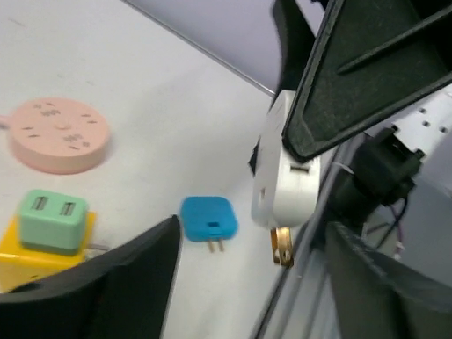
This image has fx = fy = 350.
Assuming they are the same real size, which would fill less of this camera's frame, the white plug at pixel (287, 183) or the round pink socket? the round pink socket
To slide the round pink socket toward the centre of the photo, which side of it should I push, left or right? left
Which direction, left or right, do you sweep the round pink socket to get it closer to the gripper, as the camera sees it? right
